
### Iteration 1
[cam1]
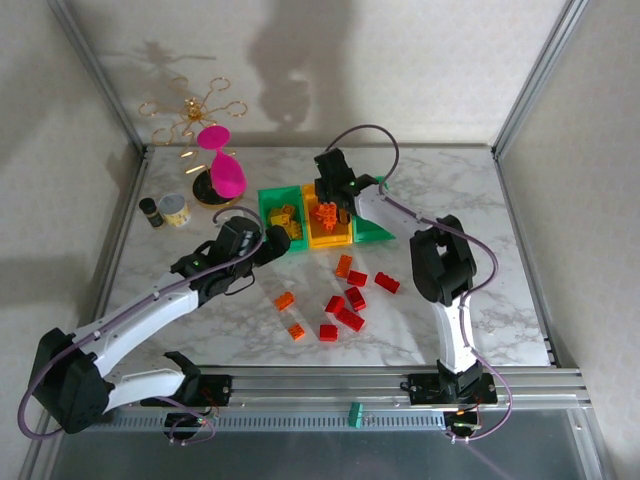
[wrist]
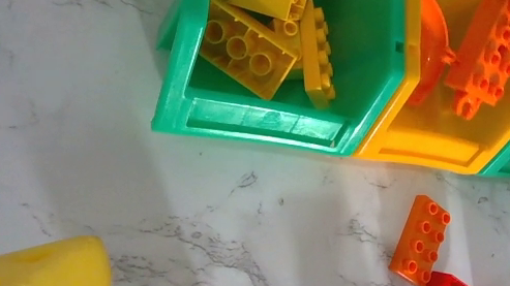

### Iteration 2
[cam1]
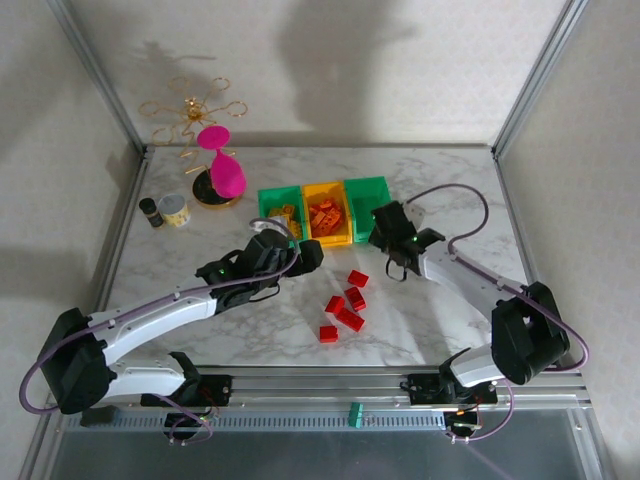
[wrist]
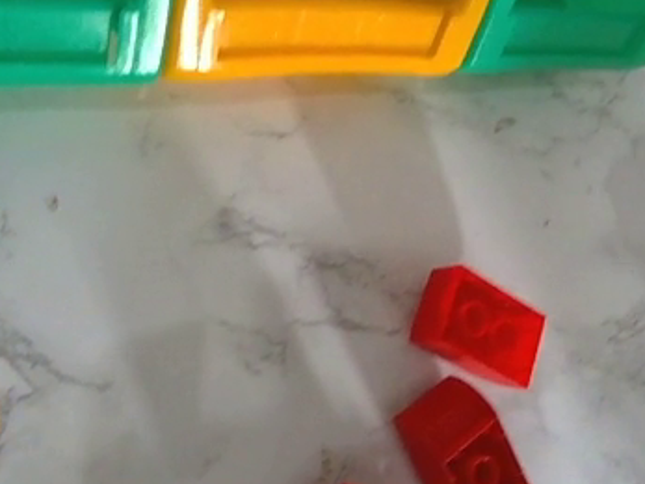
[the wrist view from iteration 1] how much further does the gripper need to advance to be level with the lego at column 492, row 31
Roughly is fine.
7 in along the approach axis.

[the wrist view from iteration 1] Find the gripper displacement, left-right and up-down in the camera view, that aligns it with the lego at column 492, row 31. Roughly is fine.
Needs 4 in right and 0 in up to point at the lego at column 492, row 31.

